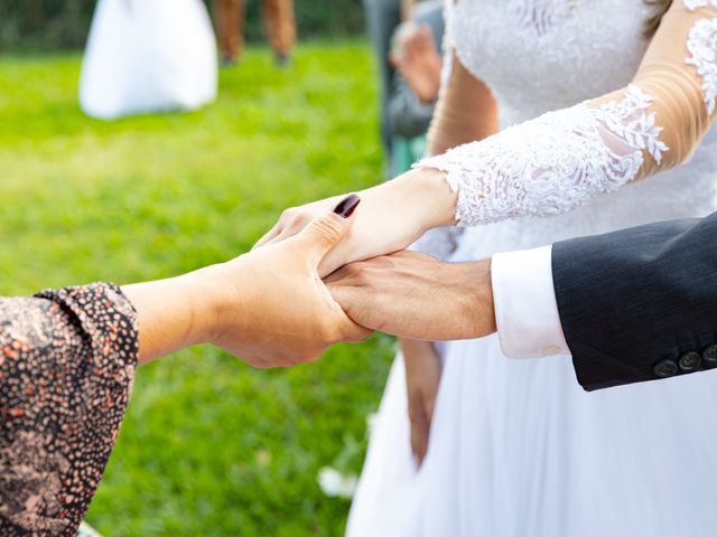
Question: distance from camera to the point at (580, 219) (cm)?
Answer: 135.0

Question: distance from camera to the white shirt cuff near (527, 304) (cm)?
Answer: 112.3

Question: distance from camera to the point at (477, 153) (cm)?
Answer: 118.6

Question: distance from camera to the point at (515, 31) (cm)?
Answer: 129.3

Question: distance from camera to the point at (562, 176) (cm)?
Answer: 116.4

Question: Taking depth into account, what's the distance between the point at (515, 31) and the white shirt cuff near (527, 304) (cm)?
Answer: 29.3

